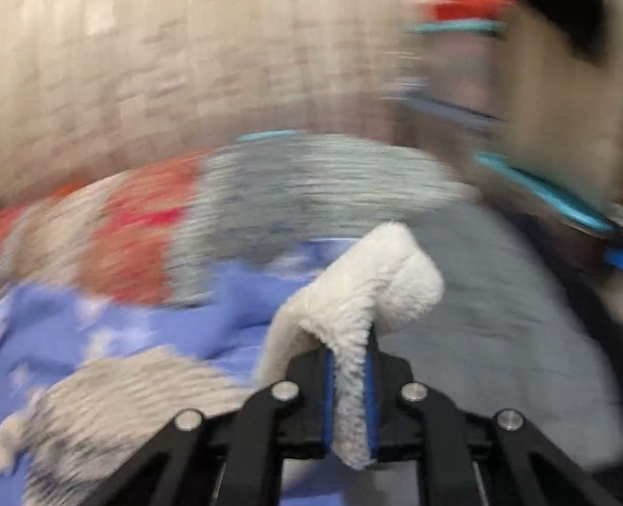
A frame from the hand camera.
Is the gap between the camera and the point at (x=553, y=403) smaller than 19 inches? Yes.
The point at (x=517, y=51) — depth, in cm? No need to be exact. 53 centimetres.
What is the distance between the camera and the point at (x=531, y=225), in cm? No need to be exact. 55 centimetres.
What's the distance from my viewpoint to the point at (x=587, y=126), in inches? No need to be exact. 16 inches.
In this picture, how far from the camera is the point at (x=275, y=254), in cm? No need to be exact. 63 centimetres.
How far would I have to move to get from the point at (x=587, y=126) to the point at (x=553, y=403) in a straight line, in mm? 553 millimetres.
